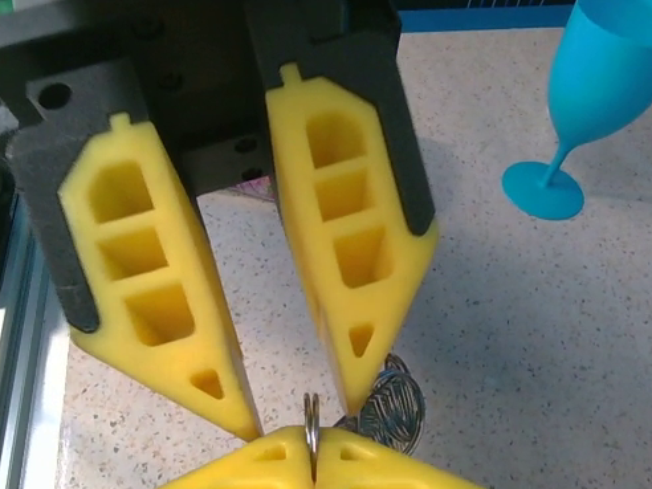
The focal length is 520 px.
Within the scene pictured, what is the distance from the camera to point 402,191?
100 mm

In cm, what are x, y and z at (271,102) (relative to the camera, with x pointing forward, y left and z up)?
(9.9, 1.1, 2.7)

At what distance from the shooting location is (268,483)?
0.070 m

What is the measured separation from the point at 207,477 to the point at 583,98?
15.28 inches

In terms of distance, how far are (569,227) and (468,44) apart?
0.985ft

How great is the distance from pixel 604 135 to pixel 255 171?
34.7cm

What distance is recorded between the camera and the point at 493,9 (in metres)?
0.745

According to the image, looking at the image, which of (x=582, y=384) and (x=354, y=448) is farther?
(x=582, y=384)

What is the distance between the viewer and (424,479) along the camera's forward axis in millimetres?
70

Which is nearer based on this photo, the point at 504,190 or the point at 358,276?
the point at 358,276

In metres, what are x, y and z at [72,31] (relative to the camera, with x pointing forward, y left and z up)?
(0.097, 0.048, 0.040)

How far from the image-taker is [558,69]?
15.20 inches

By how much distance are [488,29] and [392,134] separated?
69.9 centimetres

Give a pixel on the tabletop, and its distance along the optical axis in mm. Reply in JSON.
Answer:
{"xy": [585, 338], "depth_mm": 385}

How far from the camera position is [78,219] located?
0.299ft

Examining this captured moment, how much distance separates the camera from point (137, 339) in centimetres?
9.1

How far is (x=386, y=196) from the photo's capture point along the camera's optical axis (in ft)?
0.327

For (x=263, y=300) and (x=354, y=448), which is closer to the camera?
(x=354, y=448)

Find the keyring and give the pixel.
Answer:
(309,411)
